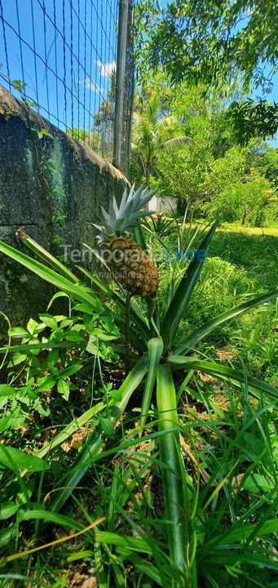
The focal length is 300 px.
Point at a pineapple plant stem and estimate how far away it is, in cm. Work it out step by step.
Pixel: (127, 334)
Opposite edges: (126, 375), (128, 293)
Size in pixels = sqrt((128 - 126)^2 + (375 - 293)^2) = 82 px
Real size: about 22.7 cm
Distance from the camera = focal length * real size / size in pixels = 300 * 22.7 / 82 = 83.0 cm
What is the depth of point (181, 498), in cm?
50.8
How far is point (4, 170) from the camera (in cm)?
77.5
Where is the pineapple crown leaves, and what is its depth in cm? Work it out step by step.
Pixel: (125, 212)
Opposite edges: (98, 237), (155, 190)
Size in pixels = sqrt((155 - 98)^2 + (237 - 190)^2) = 74 px
Real size: about 17.6 cm
Distance from the camera = focal length * real size / size in pixels = 300 * 17.6 / 74 = 71.4 cm
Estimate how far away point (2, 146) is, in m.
0.757
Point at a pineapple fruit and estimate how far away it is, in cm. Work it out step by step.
Pixel: (125, 245)
Opposite edges: (125, 188), (134, 294)
Size in pixels = sqrt((134 - 125)^2 + (294 - 188)^2) = 106 px
Real size: about 25.5 cm
Distance from the camera = focal length * real size / size in pixels = 300 * 25.5 / 106 = 72.2 cm
